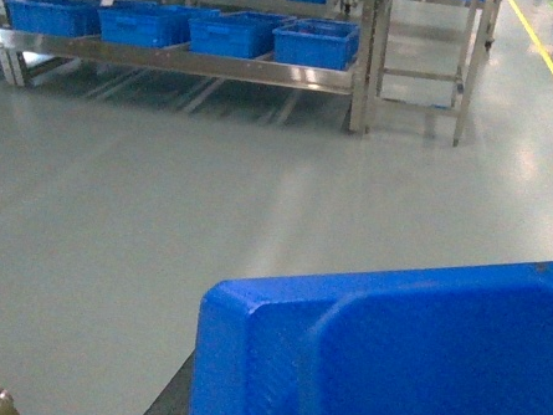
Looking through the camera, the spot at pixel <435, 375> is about 60 millimetres away.
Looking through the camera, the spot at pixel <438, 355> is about 60 millimetres away.
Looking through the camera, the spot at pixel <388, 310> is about 59 millimetres away.
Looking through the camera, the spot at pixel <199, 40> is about 2515 millimetres away.
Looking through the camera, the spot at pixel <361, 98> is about 2518 millimetres away.
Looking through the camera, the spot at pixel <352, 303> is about 58 millimetres away.
